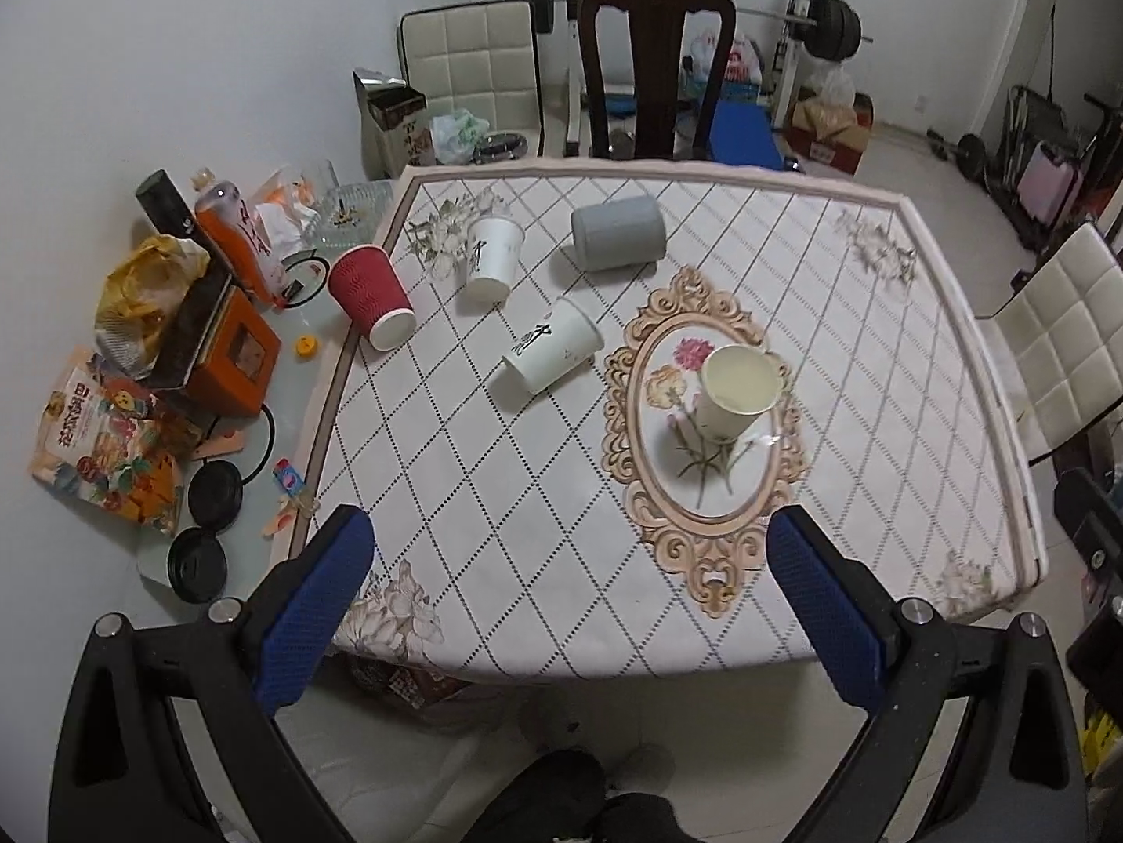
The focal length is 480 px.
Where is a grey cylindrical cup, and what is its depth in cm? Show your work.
Position in the image: (613, 234)
Edge pixels: (573, 241), (664, 225)
Span in pixels = sqrt((664 - 573)**2 + (241 - 225)**2) = 92 px
Actual span ~ 10.9 cm
Distance from the camera = focal length * actual span / span in pixels = 480 * 10.9 / 92 = 56.9 cm
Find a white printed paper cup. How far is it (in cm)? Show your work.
Position in the image: (495, 238)
Edge pixels: (467, 254), (516, 263)
Span in pixels = sqrt((516 - 467)**2 + (263 - 254)**2) = 50 px
Actual span ~ 5.9 cm
Distance from the camera = focal length * actual span / span in pixels = 480 * 5.9 / 50 = 56.6 cm
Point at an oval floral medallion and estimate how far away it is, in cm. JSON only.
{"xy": [700, 499], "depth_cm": 43.8}
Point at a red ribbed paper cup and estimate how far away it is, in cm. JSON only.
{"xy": [365, 284], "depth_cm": 50.9}
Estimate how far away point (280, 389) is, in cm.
52.8
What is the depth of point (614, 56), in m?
2.04
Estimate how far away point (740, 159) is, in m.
1.56
